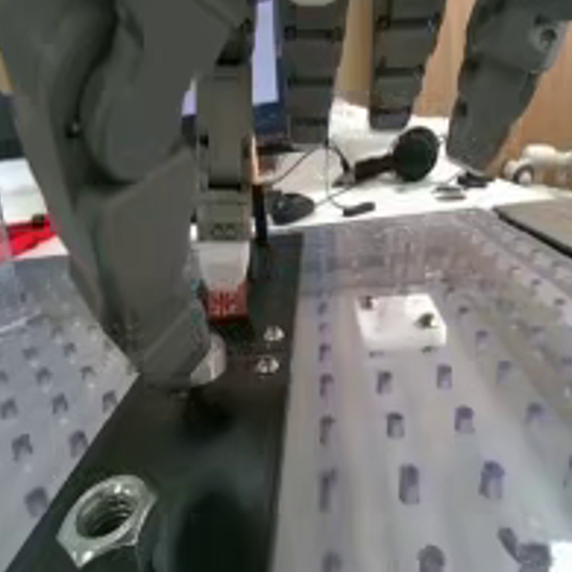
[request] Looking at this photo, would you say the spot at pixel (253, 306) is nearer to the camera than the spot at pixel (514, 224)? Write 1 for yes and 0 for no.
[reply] 1
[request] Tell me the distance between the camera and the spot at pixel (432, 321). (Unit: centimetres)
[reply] about 19.2 centimeters
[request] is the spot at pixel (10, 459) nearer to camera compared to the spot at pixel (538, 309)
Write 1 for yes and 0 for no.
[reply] 1
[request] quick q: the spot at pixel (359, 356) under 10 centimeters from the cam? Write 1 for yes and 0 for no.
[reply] 0
